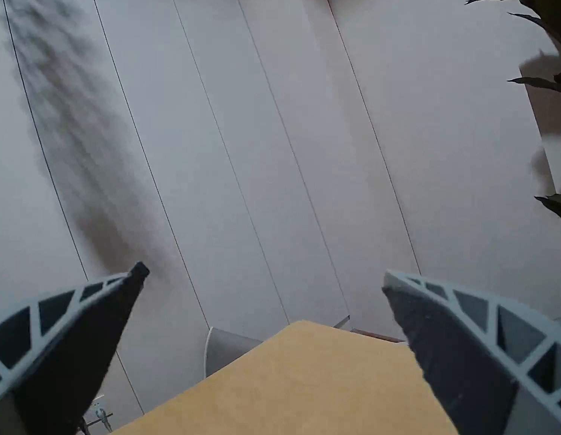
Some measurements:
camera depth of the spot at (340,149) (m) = 1.78
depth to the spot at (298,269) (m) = 2.00
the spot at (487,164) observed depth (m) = 1.43
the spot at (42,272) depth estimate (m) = 1.34
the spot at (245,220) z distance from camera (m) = 1.84
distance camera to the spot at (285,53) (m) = 1.81
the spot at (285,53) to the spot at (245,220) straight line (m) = 0.89
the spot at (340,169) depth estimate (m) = 1.83
